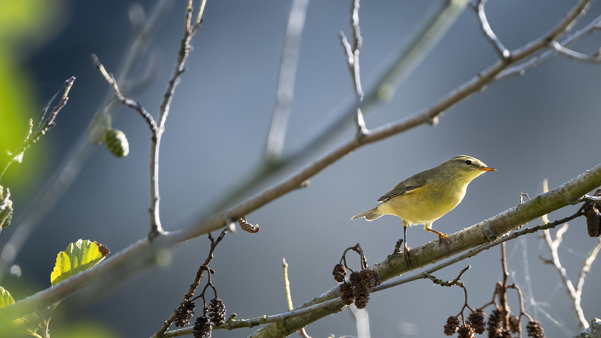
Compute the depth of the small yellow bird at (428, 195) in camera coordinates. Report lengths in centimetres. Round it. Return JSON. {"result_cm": 50}
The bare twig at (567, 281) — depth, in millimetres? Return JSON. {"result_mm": 462}
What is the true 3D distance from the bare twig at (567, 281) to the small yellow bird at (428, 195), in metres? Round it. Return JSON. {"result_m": 0.12}
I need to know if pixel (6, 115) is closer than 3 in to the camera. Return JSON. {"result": false}
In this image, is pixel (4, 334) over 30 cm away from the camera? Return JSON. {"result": false}
